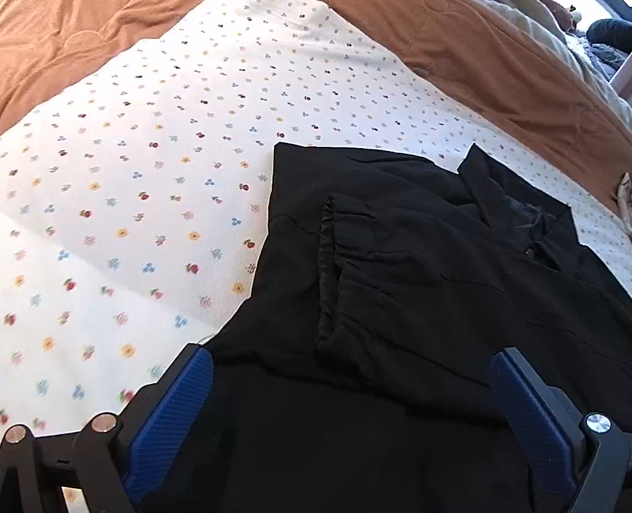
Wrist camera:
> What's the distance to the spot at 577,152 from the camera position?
554 mm
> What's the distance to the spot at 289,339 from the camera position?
176 mm
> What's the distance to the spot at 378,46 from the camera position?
458 mm
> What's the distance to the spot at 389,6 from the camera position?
450 mm
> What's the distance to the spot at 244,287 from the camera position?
209 mm
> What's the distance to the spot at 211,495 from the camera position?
126 mm
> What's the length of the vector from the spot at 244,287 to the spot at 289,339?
50 mm
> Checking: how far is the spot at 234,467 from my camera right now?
138 mm
